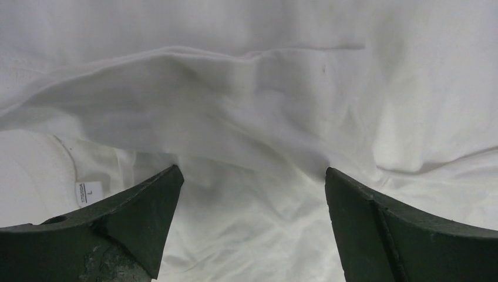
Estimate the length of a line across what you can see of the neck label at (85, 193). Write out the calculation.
True span ≈ 1.6 cm
Opposite edges: (76, 195), (102, 191)
Span in pixels = √((102 - 76)² + (195 - 191)²) = 26 px
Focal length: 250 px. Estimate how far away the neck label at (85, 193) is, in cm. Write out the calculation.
Depth = focal length × true span / span in pixels = 250 × 1.6 / 26 = 15.4 cm
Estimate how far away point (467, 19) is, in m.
0.13
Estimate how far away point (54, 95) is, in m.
0.12
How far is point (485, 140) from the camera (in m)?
0.16
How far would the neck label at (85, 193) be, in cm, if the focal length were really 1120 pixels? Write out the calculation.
Depth = focal length × true span / span in pixels = 1120 × 1.6 / 26 = 68.9 cm
